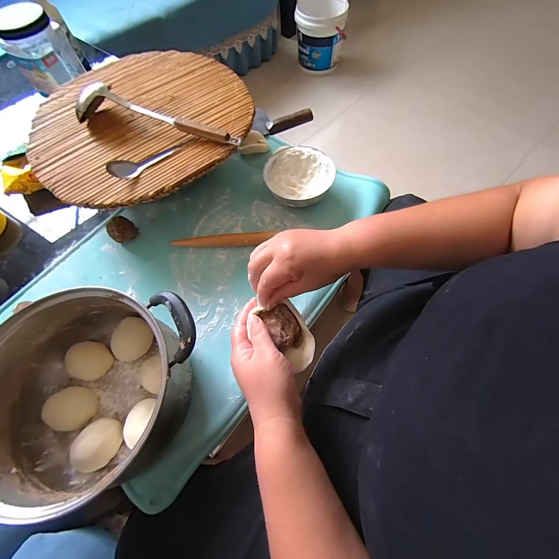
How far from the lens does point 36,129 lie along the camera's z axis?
0.579 meters

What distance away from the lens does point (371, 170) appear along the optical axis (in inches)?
52.40

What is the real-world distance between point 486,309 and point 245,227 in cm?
47.7

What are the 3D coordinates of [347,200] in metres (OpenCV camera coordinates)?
(0.150, -0.174, 0.617)

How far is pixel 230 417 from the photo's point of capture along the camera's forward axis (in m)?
0.446

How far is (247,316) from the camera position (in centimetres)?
31.7

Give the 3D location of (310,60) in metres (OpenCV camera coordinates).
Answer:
(0.173, -1.211, 1.545)

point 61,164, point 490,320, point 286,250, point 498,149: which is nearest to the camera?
point 490,320

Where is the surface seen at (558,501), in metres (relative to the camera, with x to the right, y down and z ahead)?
(0.119, 0.094, 0.119)

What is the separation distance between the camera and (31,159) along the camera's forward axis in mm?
544

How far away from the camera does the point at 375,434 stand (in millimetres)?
201

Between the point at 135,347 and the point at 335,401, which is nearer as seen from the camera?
the point at 335,401

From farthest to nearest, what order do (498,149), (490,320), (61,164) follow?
(498,149) → (61,164) → (490,320)

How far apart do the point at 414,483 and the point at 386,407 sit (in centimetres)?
5.6

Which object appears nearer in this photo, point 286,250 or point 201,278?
point 286,250

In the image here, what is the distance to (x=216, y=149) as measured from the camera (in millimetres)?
511

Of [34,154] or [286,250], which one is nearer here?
[286,250]

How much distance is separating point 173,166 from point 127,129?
157mm

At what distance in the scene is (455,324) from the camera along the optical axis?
20.0cm

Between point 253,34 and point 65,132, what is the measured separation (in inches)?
56.01

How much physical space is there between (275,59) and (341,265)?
1922 millimetres

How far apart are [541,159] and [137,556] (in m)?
1.821

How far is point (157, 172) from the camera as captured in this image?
0.495 meters
